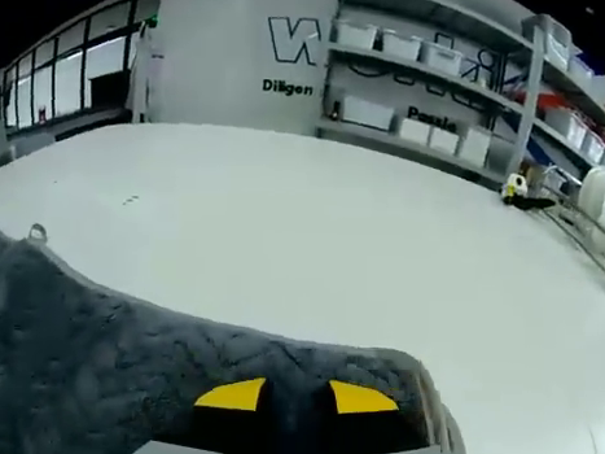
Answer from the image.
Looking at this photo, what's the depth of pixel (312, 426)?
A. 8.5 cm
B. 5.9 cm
A
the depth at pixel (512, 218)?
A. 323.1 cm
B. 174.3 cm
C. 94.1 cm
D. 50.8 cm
D
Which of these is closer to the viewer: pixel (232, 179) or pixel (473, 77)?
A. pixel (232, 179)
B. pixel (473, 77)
A
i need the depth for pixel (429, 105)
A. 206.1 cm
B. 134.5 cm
A
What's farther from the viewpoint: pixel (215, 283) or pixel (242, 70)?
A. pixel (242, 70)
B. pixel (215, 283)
A
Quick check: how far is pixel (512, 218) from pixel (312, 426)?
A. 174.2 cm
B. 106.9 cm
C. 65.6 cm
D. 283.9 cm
C
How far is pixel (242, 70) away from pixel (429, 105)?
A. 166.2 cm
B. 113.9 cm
A
